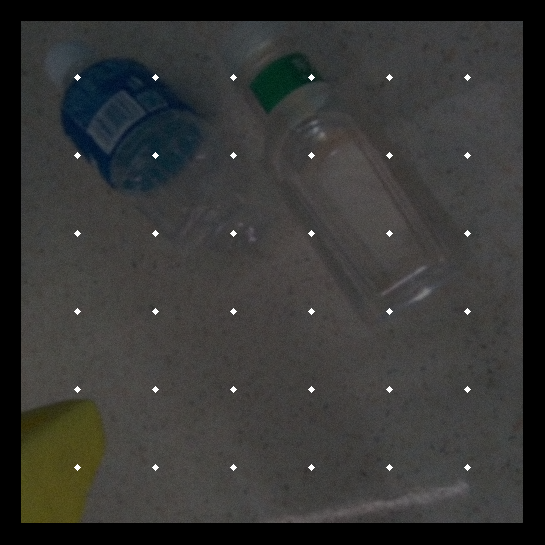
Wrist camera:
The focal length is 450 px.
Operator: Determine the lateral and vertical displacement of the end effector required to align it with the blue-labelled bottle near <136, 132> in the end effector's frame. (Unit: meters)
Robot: 0.091 meters left and 0.029 meters up
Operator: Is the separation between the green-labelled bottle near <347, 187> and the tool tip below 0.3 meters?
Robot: yes
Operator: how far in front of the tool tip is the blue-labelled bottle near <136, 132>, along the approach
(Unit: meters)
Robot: about 0.159 meters
